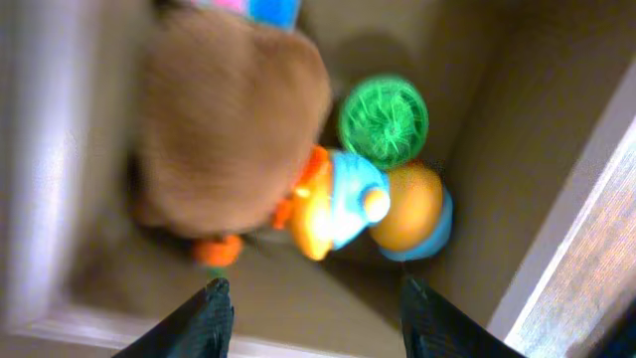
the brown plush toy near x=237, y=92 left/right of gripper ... Left.
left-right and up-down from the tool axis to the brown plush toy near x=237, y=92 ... Left 2.6 cm; up 5.1 cm.
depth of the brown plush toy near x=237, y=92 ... 10.7 cm.
